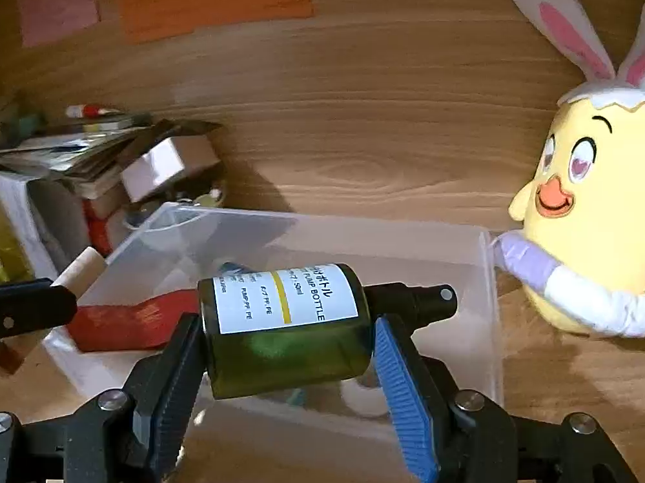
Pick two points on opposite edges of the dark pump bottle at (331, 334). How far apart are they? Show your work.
Actual size: about 3.7 cm
Endpoints: (322, 264), (338, 379)
Size in pixels = sqrt((338 - 322)^2 + (379 - 264)^2) = 116 px
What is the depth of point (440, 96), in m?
0.32
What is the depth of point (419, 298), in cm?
13.2
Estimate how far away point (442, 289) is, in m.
0.14
